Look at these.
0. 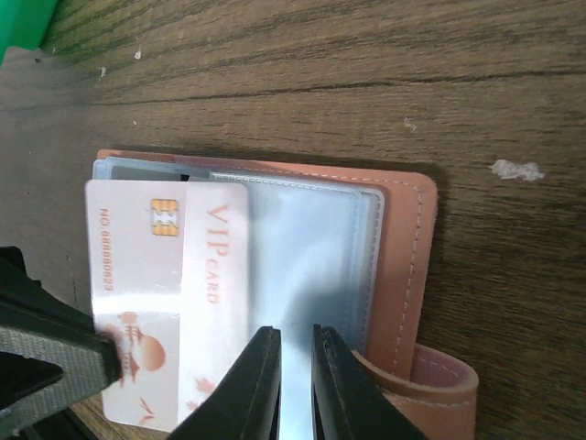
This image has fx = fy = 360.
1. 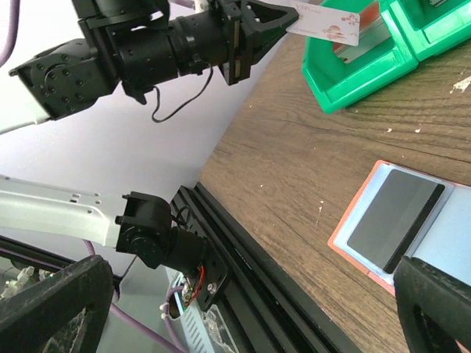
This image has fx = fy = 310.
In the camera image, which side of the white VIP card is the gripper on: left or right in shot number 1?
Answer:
Left
